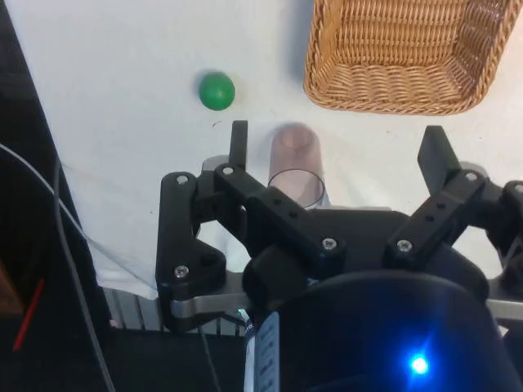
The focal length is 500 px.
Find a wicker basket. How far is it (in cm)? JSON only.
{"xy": [384, 56], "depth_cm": 56.2}
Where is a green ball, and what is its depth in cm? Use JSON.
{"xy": [216, 86], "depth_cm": 57.6}
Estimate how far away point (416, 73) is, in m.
0.568
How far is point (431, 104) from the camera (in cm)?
55.0
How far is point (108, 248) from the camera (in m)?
0.866
